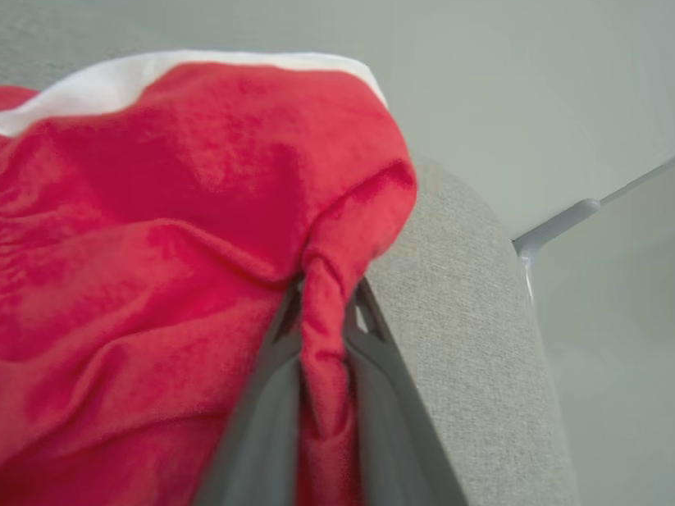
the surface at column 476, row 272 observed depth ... 26.9 cm
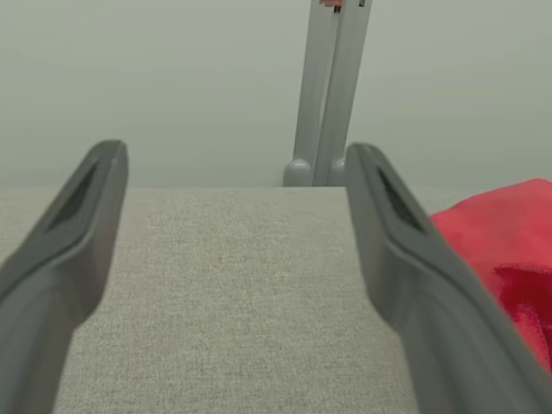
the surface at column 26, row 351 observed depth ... 6.7 cm
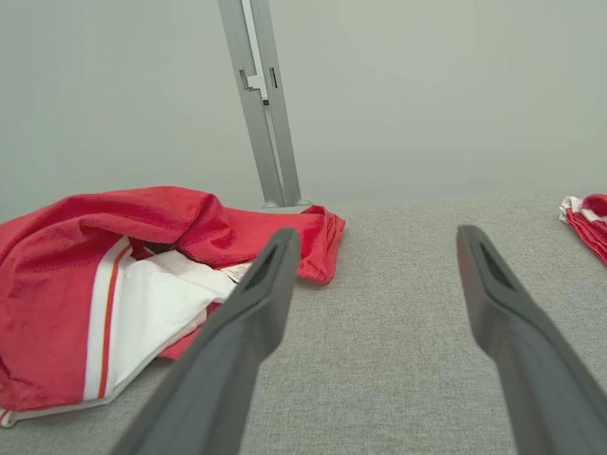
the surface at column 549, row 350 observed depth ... 6.5 cm
